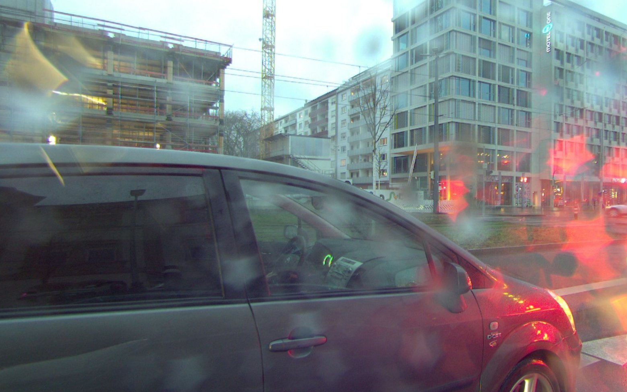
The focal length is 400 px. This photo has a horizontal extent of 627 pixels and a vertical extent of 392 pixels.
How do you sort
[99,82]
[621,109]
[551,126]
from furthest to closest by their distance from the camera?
[621,109] → [551,126] → [99,82]

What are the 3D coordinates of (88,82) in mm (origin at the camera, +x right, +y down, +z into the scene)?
(-23239, -11342, 43031)

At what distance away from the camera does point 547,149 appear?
6034 centimetres

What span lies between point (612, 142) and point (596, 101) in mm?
8213

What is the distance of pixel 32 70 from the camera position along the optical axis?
125 ft

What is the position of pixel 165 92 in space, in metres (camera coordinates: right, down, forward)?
(-15.34, -10.37, 42.59)

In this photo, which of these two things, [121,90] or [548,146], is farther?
[548,146]

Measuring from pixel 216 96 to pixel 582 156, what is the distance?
5947 cm

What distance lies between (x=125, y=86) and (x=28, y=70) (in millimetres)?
7926

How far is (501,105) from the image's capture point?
192ft

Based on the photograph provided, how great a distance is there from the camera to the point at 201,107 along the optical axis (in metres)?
52.3

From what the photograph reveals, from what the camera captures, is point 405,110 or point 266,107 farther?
point 266,107

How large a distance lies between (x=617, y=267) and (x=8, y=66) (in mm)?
46274

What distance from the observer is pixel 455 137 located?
54.1 metres

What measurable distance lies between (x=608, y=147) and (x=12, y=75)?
85.7 meters

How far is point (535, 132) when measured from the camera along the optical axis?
61.4 m

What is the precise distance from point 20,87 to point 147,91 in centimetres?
1148

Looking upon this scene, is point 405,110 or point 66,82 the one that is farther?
point 405,110

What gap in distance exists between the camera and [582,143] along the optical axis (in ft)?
211

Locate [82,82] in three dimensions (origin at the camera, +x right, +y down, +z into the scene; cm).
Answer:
(-2149, -1017, 3872)

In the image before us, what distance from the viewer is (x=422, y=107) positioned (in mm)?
58823

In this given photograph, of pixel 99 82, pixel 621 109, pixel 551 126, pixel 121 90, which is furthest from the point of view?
pixel 621 109

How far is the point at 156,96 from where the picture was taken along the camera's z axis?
4062cm
